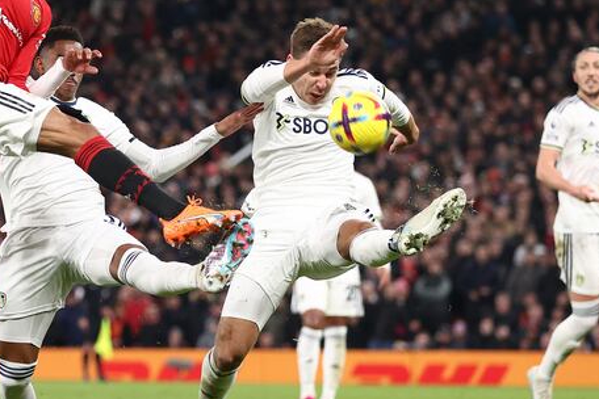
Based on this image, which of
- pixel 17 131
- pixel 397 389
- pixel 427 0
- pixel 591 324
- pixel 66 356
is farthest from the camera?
pixel 427 0

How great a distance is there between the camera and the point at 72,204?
18.9 metres

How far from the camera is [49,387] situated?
42.0m

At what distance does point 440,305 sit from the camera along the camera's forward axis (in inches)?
1765

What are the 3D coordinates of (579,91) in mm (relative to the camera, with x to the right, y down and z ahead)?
(2317, -896, 26869)

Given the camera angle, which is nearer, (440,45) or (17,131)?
(17,131)

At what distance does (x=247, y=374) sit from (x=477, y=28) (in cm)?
1078

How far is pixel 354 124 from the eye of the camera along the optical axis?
18.3 metres

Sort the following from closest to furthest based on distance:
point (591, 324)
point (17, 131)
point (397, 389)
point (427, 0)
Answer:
point (17, 131) < point (591, 324) < point (397, 389) < point (427, 0)

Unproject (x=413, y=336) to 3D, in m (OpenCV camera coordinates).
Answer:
(1.58, 1.91, 45.30)

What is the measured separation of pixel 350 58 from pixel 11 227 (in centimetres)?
3860

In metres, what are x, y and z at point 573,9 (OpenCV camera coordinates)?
(4.58, -3.18, 54.41)

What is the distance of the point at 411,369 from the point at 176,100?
51.9 feet

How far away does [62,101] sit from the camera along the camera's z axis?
1948 centimetres

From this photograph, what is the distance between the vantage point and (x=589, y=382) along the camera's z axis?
141 feet

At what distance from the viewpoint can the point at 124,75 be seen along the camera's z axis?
6204 cm

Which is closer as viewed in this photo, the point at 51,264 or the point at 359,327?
the point at 51,264

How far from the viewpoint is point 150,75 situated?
61455 millimetres

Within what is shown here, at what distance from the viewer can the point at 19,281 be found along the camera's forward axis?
1846 centimetres

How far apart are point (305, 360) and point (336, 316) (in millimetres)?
793

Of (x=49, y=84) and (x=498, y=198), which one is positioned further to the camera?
(x=498, y=198)

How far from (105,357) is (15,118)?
3179 cm

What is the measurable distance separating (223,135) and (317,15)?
41.8 m
